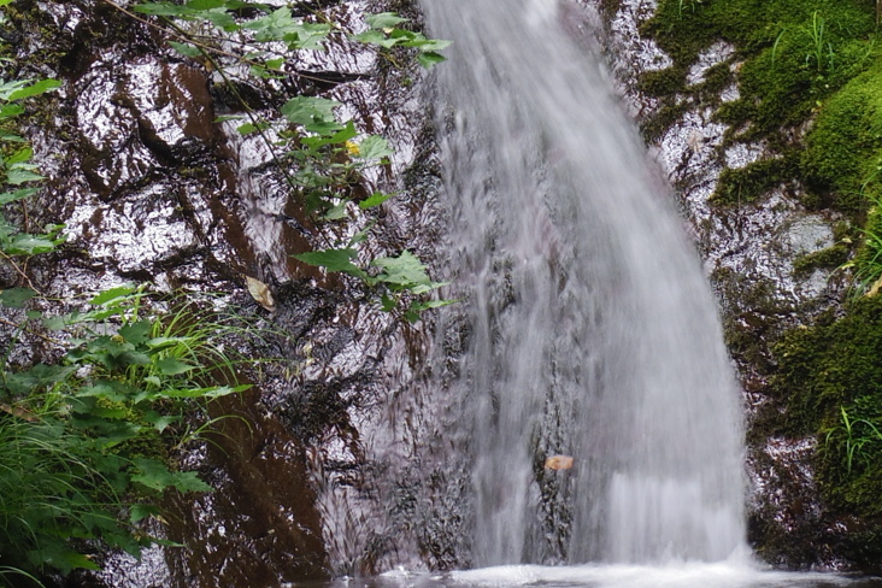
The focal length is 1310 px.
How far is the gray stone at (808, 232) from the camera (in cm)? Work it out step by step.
Edge pixels: (783, 236), (833, 236)
Real size ≈ 18.8 cm
Size in pixels = 833 − 783 = 50 px
Depth = focal length × real size / size in pixels = 1310 × 18.8 / 50 = 492.6 cm
